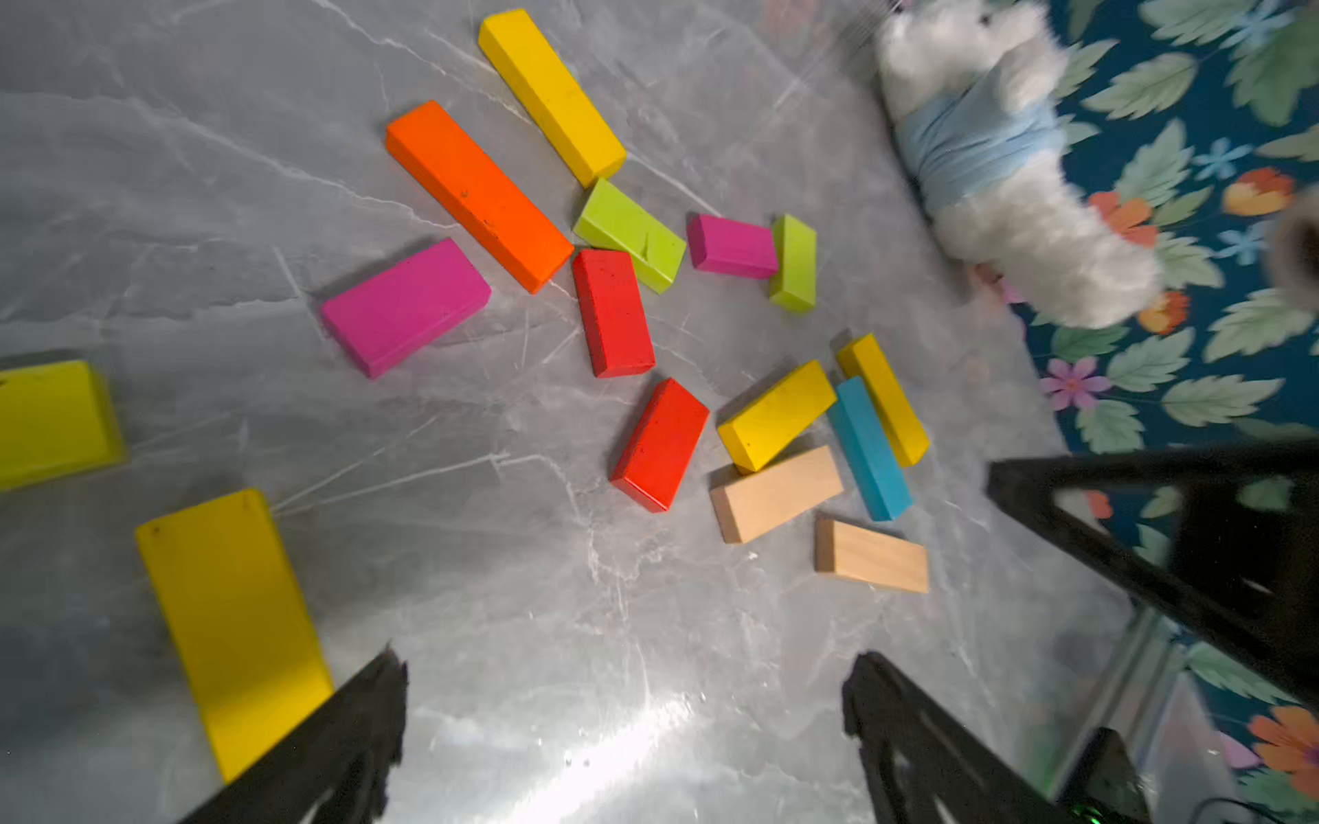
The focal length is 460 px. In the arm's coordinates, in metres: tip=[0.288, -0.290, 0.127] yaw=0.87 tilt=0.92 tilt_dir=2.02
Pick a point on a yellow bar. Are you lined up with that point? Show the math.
Yellow bar: pixel (213, 551)
Where the gripper would land if lowered straight down: (508, 635)
Error right in the image ≈ -0.096 m
Error up in the image ≈ 0.027 m
Image right, in the arm's axes = (cos(yaw), sin(yaw)) = (cos(0.87), sin(0.87)) = (0.645, 0.764)
Image up, in the arm's axes = (-sin(yaw), cos(yaw)) = (-0.764, 0.645)
Move = error right * image right + error up * image up = -0.096 * (0.645, 0.764) + 0.027 * (-0.764, 0.645) = (-0.083, -0.056) m
Goal = tip + move = (0.288, -0.290) + (-0.083, -0.056) = (0.205, -0.346) m
Length of the move = sqrt((-0.083)^2 + (-0.056)^2) = 0.100 m
Lined up (within 0.02 m)? 0.100 >= 0.02, so no
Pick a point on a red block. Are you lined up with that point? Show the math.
Red block: pixel (648, 473)
Where the gripper would land if lowered straight down: (508, 635)
Error right in the image ≈ 0.057 m
Error up in the image ≈ 0.065 m
Image right, in the arm's axes = (cos(yaw), sin(yaw)) = (cos(0.87), sin(0.87)) = (0.645, 0.764)
Image up, in the arm's axes = (-sin(yaw), cos(yaw)) = (-0.764, 0.645)
Move = error right * image right + error up * image up = 0.057 * (0.645, 0.764) + 0.065 * (-0.764, 0.645) = (-0.013, 0.085) m
Goal = tip + move = (0.288, -0.290) + (-0.013, 0.085) = (0.275, -0.205) m
Length of the move = sqrt((-0.013)^2 + 0.085^2) = 0.086 m
Lined up (within 0.02 m)? 0.086 >= 0.02, so no
